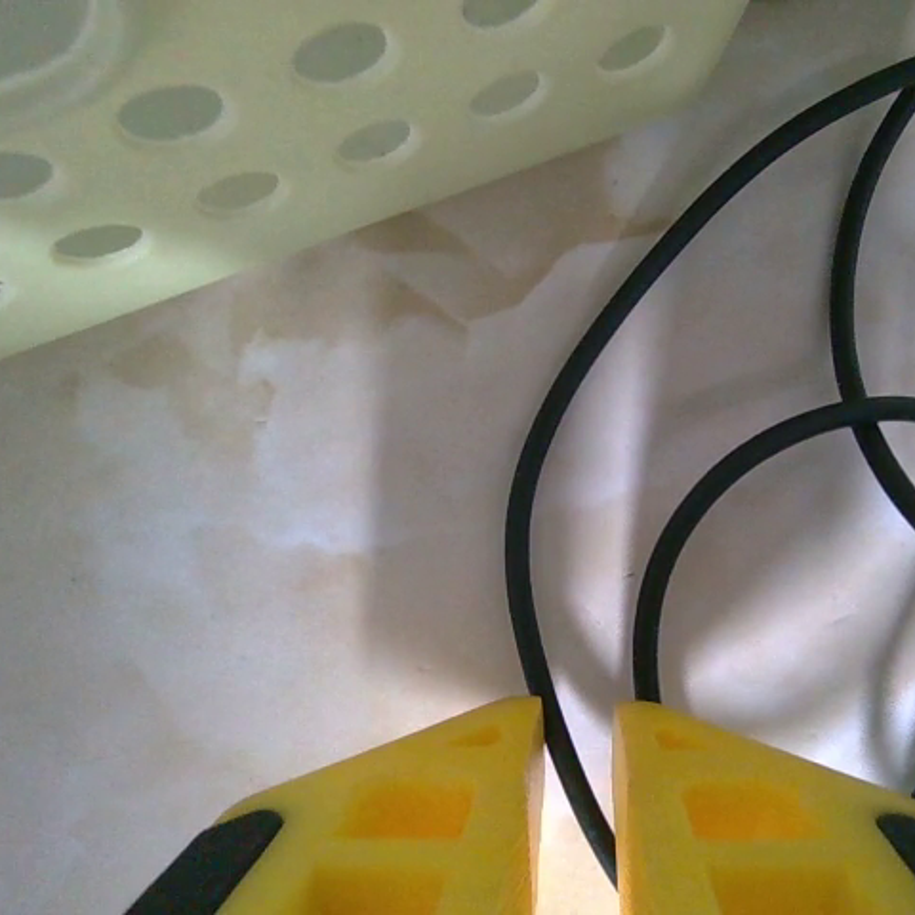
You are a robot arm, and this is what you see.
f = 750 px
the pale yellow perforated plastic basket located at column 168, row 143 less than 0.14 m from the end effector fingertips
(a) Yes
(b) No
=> a
